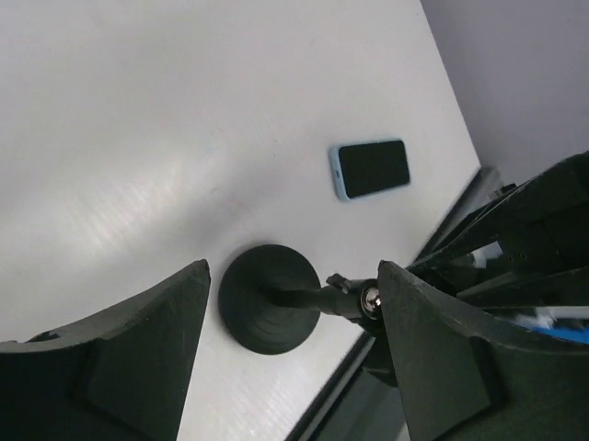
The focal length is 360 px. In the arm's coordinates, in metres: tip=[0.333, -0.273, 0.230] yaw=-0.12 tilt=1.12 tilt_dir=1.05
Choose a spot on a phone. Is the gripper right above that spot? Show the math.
Phone: pixel (373, 167)
Going straight down, the gripper lands at: (141, 263)
Gap right in the picture: about 0.292 m
Gap up in the picture: about 0.128 m
Picture right, in the arm's axes = (cos(yaw), sin(yaw)) = (cos(-0.12), sin(-0.12)) = (0.993, -0.120)
Picture up, in the arm's axes = (-sin(yaw), cos(yaw)) = (0.120, 0.993)
Move = gap right * picture right + gap up * picture up = 0.292 * (0.993, -0.120) + 0.128 * (0.120, 0.993) = (0.305, 0.092) m
New position = tip + move = (0.333, -0.273) + (0.305, 0.092) = (0.638, -0.181) m
Distance to move = sqrt(0.305^2 + 0.092^2) = 0.319 m
Lined up (within 0.02 m)? 0.319 >= 0.02, so no
